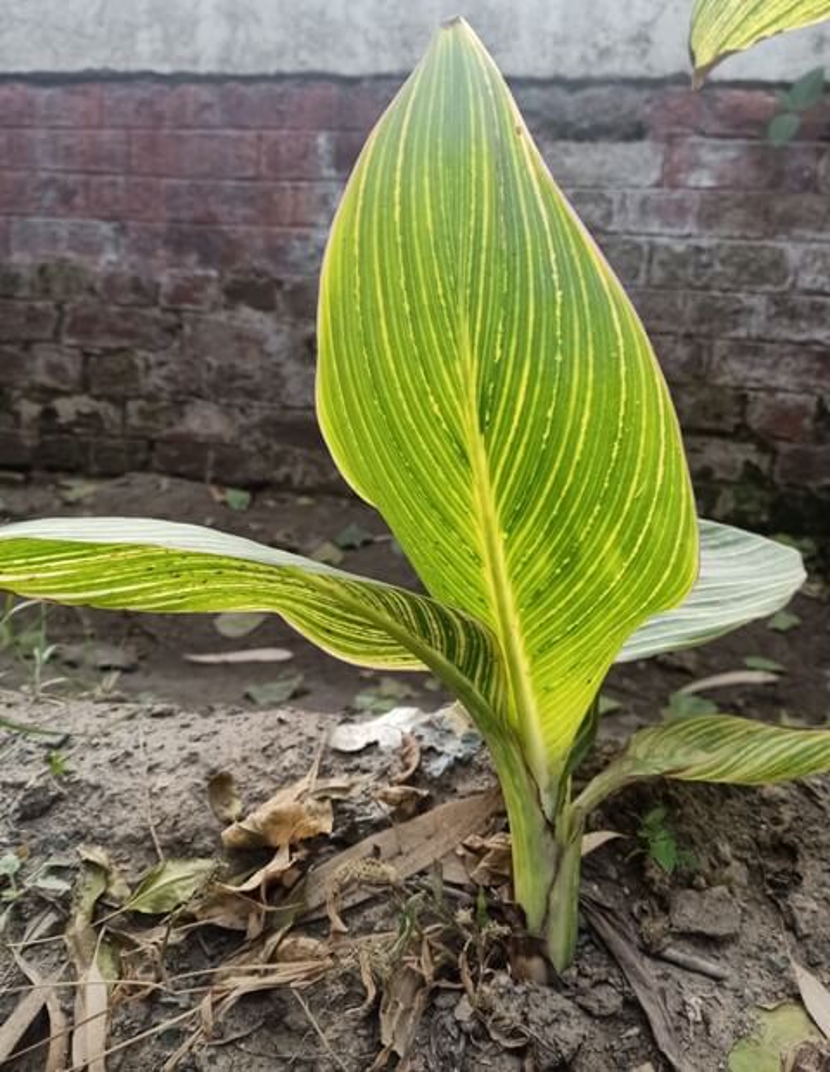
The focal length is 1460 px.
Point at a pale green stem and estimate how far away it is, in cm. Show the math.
Location: (543, 858)
Opposite edges: (517, 749), (568, 965)
Size in pixels = √((568 − 517)² + (965 − 749)²) = 222 px
Physical size ≈ 12.4 cm
Depth = focal length × physical size / size in pixels = 1460 × 12.4 / 222 = 81.5 cm
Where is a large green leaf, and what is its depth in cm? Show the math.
Location: (500, 395)
Opposite edges: (417, 68), (562, 763)
Size in pixels = √((562 − 417)² + (763 − 68)²) = 710 px
Physical size ≈ 35.0 cm
Depth = focal length × physical size / size in pixels = 1460 × 35.0 / 710 = 72.0 cm
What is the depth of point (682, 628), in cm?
88.6
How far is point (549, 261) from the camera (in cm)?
69.2
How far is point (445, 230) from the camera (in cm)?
70.2
